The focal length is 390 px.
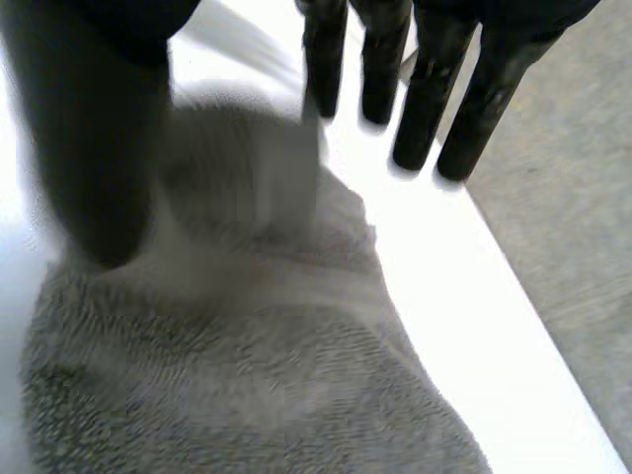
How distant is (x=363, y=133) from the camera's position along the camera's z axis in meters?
0.495

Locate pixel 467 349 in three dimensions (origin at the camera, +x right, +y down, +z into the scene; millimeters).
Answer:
(150, 112, 376)

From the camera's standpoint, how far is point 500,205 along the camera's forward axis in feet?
2.097

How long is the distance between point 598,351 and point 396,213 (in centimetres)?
35.1

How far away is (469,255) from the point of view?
0.512 meters

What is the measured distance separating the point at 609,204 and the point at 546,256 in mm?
106

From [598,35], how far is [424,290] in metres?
0.512

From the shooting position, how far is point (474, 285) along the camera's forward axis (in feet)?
1.536

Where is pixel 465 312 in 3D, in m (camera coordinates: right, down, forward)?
(0.163, 0.084, 0.414)

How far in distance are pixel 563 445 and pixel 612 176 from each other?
36.3 centimetres

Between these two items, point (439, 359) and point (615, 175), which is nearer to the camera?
point (439, 359)

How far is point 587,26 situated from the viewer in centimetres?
58.9

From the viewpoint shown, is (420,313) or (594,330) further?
(594,330)

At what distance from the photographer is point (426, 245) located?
0.436m

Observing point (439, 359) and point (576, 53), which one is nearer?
point (439, 359)

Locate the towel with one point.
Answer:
[248, 375]

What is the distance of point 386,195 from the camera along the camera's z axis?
0.441 meters

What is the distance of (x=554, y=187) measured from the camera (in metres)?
0.585
